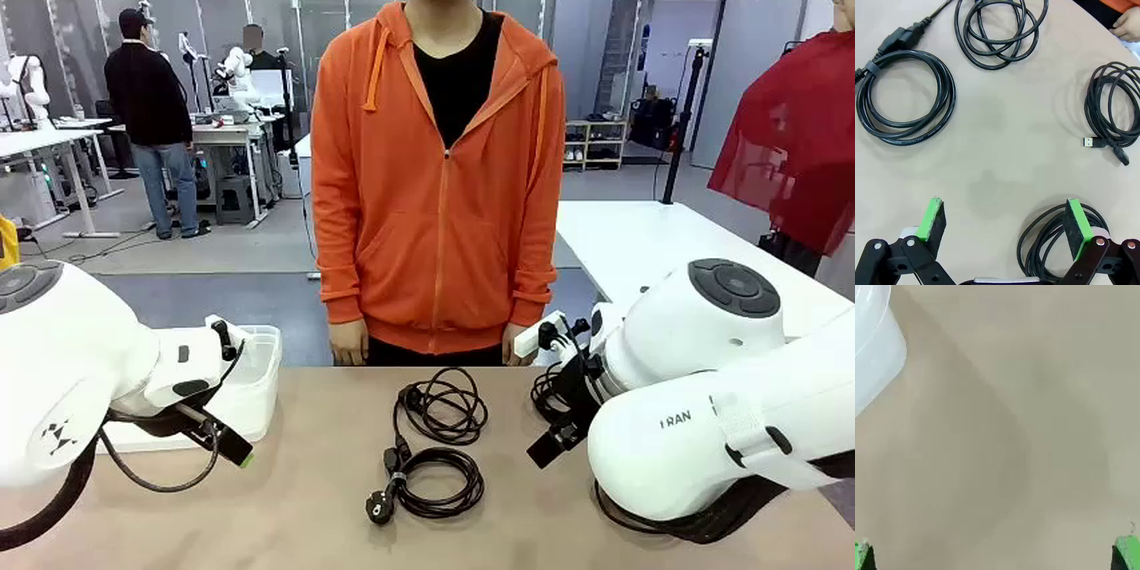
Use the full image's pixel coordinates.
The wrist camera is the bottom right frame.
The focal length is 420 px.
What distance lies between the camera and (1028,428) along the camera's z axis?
245 mm

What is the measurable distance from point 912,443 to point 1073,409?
0.099 meters

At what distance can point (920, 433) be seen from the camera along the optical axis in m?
0.252

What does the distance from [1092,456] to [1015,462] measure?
4.5cm

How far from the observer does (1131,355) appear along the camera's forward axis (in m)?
0.245

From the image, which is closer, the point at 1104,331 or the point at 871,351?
the point at 871,351

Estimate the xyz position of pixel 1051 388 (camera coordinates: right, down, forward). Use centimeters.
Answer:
(3.2, -2.3, 24.7)

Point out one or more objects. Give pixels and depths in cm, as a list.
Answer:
- table (1008, 409): 24.8 cm

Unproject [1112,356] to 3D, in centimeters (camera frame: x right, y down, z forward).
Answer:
(7.0, -4.3, 24.6)

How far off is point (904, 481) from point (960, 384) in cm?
6.8

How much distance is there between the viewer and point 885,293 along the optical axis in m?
0.162

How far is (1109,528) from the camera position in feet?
0.763

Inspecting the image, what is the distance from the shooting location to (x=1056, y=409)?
24.5 cm

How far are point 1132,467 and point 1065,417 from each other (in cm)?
4.9

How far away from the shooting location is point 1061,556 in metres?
0.233

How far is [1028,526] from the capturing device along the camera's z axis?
238 millimetres

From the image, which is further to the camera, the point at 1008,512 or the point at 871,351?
the point at 1008,512
